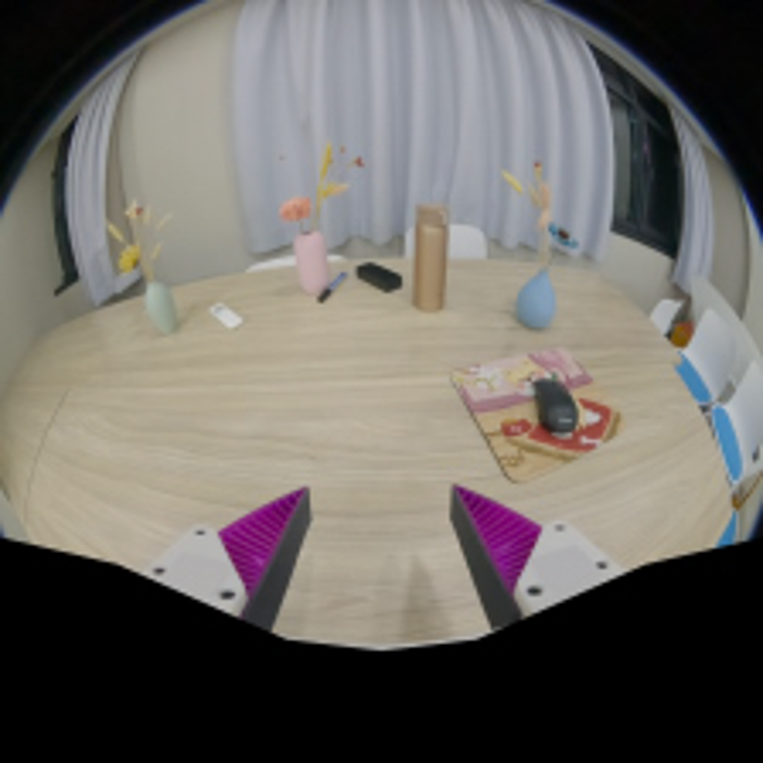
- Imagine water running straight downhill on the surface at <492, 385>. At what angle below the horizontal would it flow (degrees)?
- approx. 0°
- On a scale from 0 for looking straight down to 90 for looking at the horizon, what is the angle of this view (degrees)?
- approx. 46°
